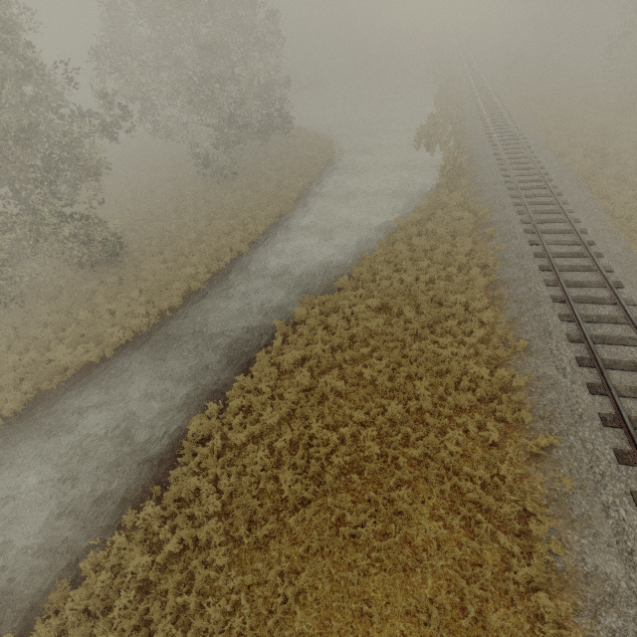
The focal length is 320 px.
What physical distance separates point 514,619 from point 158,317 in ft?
53.8

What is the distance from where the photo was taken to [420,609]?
6934 millimetres

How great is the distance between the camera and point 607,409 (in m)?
8.73

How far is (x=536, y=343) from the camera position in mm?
10797

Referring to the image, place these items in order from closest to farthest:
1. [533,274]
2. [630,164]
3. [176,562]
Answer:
[176,562]
[533,274]
[630,164]

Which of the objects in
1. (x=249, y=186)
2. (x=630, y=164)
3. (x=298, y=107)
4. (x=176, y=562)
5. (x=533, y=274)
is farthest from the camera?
(x=298, y=107)

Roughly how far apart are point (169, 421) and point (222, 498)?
12.7 ft

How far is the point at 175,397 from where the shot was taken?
12211 millimetres

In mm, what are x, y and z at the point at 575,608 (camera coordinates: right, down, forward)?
(5099, 5750, 6312)

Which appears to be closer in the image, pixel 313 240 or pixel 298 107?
pixel 313 240

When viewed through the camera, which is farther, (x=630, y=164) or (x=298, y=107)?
(x=298, y=107)

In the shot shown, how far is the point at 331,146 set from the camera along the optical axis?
104 ft

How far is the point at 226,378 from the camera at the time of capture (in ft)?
40.9

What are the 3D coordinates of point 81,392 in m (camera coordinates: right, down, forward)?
(-9.76, 3.05, 13.09)

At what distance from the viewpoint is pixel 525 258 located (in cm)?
1400

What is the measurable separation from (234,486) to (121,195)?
30445mm

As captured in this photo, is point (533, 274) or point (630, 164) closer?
point (533, 274)

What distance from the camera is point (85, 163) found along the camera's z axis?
17.3 m

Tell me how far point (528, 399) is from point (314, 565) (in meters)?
7.50

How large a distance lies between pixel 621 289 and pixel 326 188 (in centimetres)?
1901

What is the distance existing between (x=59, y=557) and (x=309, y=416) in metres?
7.83

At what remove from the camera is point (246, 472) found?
9.66 meters

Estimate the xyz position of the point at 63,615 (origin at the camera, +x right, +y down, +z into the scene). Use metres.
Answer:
(-5.94, 6.91, 7.41)
